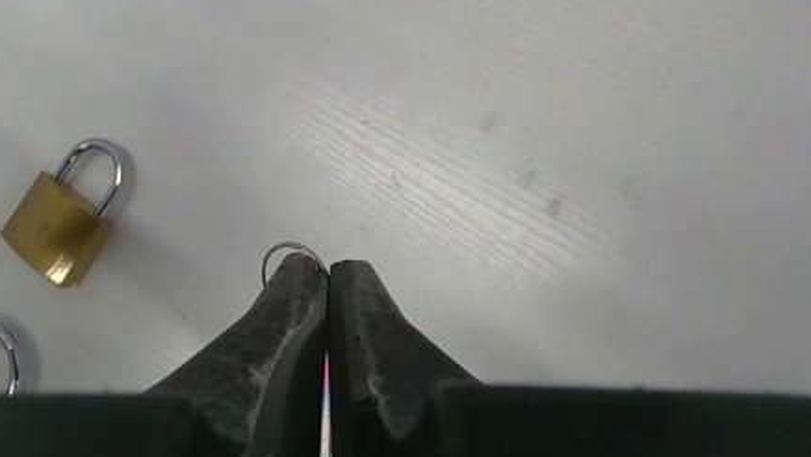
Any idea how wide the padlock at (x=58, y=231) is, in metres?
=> About 0.049 m.
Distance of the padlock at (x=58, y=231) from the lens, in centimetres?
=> About 35.8 cm.
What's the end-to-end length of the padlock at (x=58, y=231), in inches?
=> About 2.8 in.
